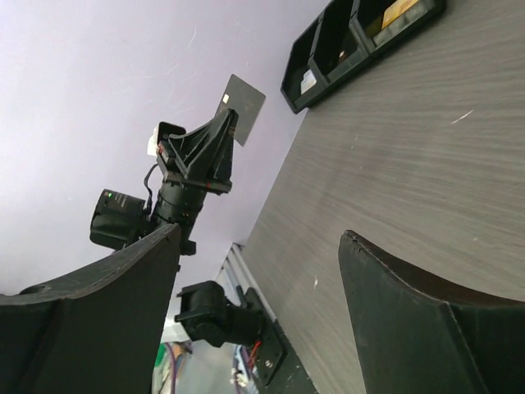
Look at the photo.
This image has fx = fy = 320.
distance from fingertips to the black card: 239mm
